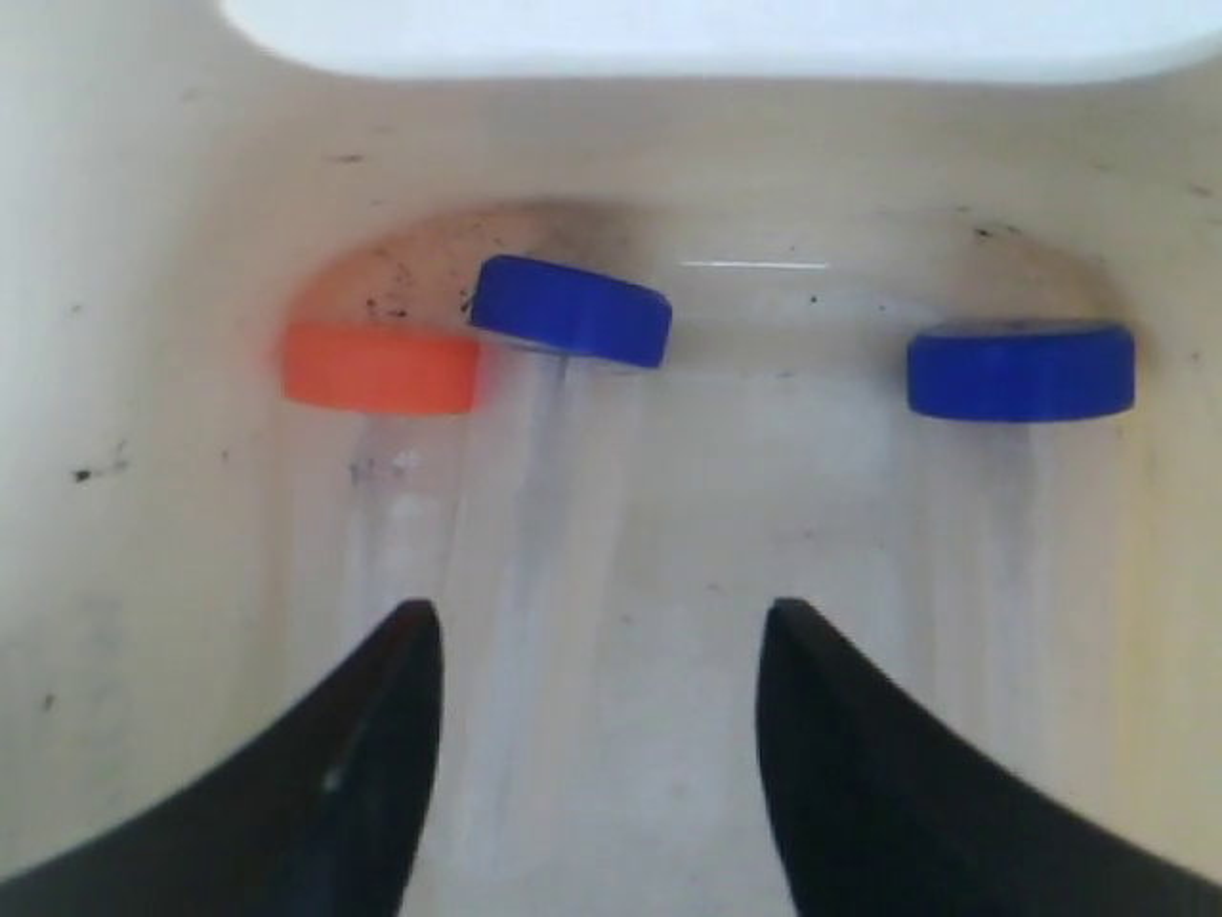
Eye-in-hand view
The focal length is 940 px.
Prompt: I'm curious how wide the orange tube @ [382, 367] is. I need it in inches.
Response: About 0.6 in

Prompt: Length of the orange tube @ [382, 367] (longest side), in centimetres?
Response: About 3.5 cm

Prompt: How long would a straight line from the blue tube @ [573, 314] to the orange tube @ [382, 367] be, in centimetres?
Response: About 3.4 cm

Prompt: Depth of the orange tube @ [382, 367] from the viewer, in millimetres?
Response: About 159 mm

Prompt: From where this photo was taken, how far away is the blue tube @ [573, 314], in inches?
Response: About 6.1 in

